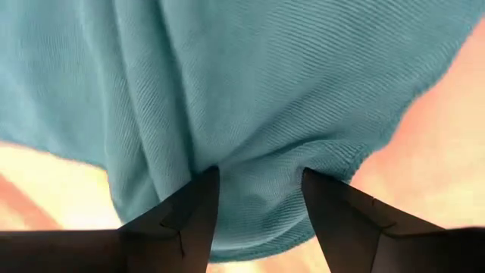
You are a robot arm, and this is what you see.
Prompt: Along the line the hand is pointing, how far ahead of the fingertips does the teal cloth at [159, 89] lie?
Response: 0.005 meters

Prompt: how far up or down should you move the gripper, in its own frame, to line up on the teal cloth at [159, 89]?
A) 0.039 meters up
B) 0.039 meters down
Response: A

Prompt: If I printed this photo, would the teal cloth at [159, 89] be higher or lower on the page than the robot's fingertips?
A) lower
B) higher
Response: B

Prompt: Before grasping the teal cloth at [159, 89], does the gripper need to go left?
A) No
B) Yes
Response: B

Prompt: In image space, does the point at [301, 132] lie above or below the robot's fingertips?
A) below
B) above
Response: B

